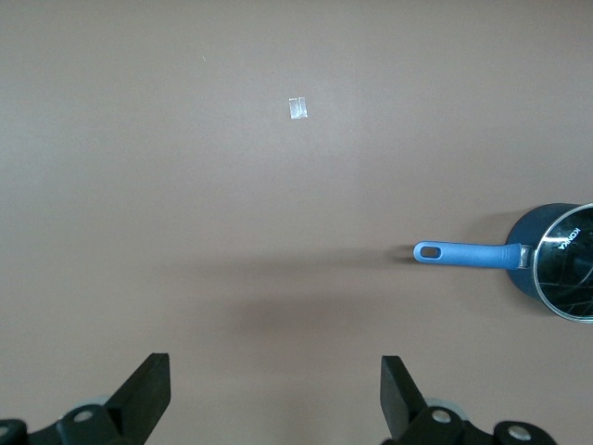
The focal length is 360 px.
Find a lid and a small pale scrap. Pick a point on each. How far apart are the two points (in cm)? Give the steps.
Lid: at (562, 264), depth ≈ 52.0 cm
Small pale scrap: at (297, 104), depth ≈ 54.8 cm
Difference across the image ≈ 45.7 cm
Depth difference = 54.8 − 52.0 = 2.8 cm
Distance = √(difference across the image² + depth difference²) = √(45.7² + 2.8²) = 45.8 cm
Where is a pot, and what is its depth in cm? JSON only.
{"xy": [547, 254], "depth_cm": 50.9}
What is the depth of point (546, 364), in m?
0.610
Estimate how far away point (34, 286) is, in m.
0.589
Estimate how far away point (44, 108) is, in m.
0.548
